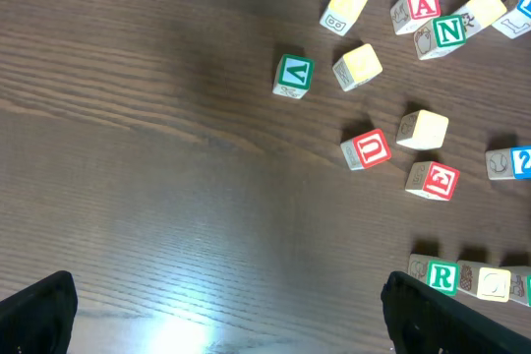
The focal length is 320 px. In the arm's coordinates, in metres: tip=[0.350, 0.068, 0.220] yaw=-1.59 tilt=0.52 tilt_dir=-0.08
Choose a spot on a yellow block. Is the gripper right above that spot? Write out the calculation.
Yellow block: at (360, 58)
Where the gripper would land: (216, 225)
Offset right in the image ≈ 0.133 m
Offset up in the image ≈ 0.161 m
Image right, in the arm's axes = (cos(yaw), sin(yaw)) = (cos(-1.59), sin(-1.59)) = (-0.019, -1.000)
Image up, in the arm's axes = (-sin(yaw), cos(yaw)) = (1.000, -0.019)
Move = offset right × image right + offset up × image up = 0.133 × (-0.019, -1.000) + 0.161 × (1.000, -0.019) = (0.158, -0.136) m
Goal = tip + move = (0.350, 0.068) + (0.158, -0.136) = (0.508, -0.068) m
Distance to move = √(0.158² + (-0.136)²) = 0.208 m
Lined up (within 0.02 m)? 0.208 ≥ 0.02, so no
